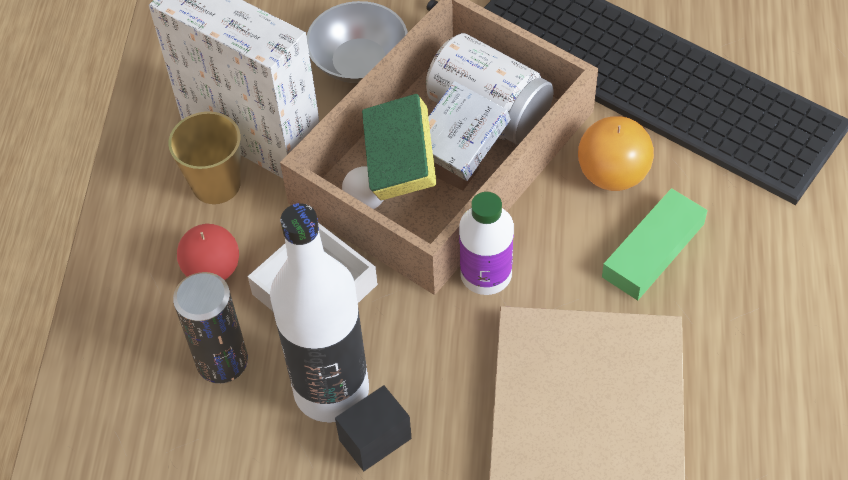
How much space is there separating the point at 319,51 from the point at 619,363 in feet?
1.72

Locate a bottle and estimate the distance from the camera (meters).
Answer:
(318,321), 1.213 meters

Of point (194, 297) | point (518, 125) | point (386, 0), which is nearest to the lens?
point (194, 297)

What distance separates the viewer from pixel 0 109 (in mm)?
2588

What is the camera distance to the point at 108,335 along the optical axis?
1435mm

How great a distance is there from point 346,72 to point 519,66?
21.9cm

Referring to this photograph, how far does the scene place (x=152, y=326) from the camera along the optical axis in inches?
56.65

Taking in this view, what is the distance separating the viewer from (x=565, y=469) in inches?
51.66

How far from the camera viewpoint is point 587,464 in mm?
1314

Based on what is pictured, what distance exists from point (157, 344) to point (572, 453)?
0.44 m

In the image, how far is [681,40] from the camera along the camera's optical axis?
161.1 cm

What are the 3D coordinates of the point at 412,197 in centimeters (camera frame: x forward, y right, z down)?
(151.4, -1.3, -4.6)

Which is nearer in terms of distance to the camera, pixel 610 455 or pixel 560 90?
pixel 610 455

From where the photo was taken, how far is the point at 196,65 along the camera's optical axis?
57.48 inches

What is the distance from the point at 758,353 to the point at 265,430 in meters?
0.50

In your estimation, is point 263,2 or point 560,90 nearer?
point 560,90

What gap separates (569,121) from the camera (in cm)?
152.4

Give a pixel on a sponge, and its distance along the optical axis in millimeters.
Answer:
(398, 147), 1443 millimeters

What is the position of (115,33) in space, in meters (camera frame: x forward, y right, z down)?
(2.683, -0.595, -0.398)
